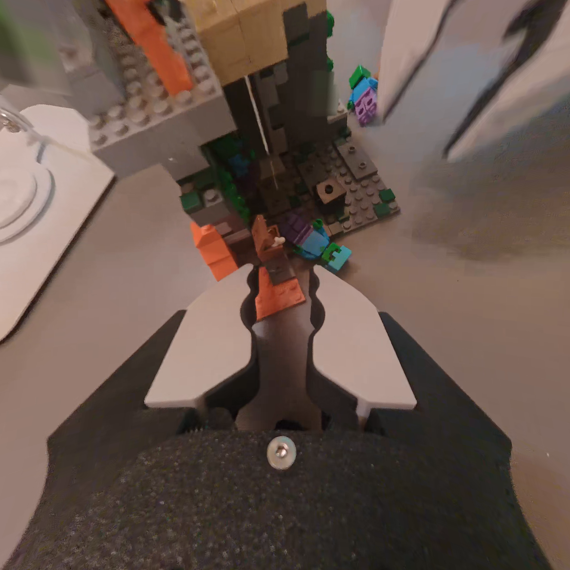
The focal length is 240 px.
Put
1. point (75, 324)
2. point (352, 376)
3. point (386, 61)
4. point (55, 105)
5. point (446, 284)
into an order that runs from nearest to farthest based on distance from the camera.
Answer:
point (352, 376), point (386, 61), point (446, 284), point (75, 324), point (55, 105)

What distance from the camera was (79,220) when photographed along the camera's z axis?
19.8cm

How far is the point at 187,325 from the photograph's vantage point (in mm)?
85

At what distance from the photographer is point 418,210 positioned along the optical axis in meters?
0.16

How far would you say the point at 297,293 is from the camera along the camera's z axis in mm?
151

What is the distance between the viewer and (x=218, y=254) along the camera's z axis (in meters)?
0.15

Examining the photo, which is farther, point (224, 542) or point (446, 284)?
point (446, 284)

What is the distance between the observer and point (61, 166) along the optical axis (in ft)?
0.73

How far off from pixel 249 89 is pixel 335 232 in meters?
0.09

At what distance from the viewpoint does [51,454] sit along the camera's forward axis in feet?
0.44

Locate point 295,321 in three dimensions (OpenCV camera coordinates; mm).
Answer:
(6, 23, 150)

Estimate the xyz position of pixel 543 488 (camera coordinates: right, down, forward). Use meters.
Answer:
(0.117, 0.092, 0.109)

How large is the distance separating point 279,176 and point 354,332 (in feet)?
0.46

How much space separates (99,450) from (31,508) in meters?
0.16

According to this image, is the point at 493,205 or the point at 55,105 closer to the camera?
the point at 493,205

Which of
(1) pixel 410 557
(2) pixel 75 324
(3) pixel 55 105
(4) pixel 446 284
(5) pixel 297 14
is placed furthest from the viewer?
(3) pixel 55 105

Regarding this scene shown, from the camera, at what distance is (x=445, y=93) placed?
0.19 metres

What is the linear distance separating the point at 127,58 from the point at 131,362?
110 millimetres

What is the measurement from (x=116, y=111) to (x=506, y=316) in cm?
20.2

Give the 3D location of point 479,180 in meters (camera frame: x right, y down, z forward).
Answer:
(0.129, -0.069, 0.160)

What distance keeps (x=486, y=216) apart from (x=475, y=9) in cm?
20.6

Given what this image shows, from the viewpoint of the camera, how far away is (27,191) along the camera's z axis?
20.7 cm

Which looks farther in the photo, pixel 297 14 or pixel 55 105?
pixel 55 105
